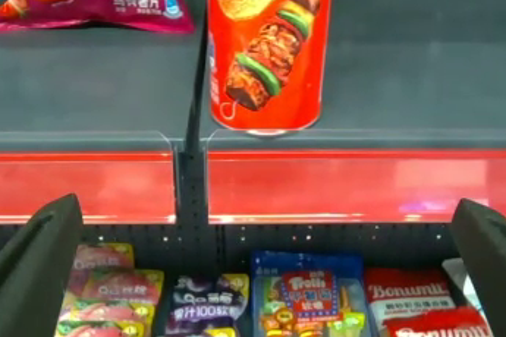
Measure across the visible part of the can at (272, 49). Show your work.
True size ≈ 6.0 cm
Edges: (209, 49), (324, 49)
Size in the image = 324 - 209 = 115 px
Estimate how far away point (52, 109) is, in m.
0.286
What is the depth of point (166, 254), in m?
0.718
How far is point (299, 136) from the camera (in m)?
0.257
